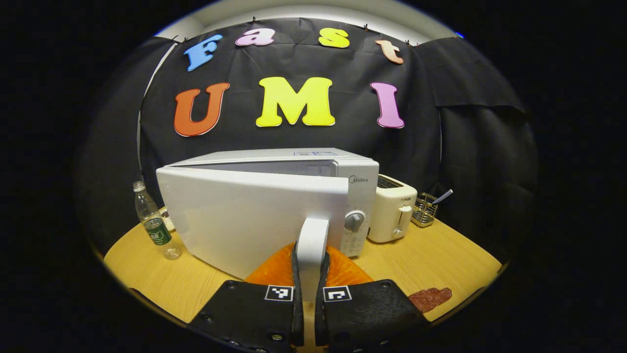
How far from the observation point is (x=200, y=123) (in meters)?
0.53

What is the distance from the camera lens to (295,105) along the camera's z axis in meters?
0.61

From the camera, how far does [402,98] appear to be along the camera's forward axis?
0.63 m

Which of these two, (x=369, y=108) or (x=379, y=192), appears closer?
(x=379, y=192)

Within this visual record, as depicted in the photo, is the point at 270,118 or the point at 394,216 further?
the point at 270,118

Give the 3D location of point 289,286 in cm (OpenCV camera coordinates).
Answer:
(-1.3, 6.8, 6.8)

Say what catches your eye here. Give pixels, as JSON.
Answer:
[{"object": "table", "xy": [441, 250]}]

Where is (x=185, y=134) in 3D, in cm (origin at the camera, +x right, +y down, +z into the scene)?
(-57.7, -23.3, 51.3)

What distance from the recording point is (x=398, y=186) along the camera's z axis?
1.177ft

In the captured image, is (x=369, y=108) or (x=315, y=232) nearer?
(x=315, y=232)

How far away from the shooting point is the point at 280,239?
0.470 feet

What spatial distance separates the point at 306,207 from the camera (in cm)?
12.9

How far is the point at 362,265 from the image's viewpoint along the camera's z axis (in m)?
0.28

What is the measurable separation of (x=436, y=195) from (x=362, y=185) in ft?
2.88

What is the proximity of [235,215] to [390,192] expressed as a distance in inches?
11.89

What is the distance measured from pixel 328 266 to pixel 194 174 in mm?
173

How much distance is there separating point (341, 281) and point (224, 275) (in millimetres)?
276

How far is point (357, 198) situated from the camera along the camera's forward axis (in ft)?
0.78
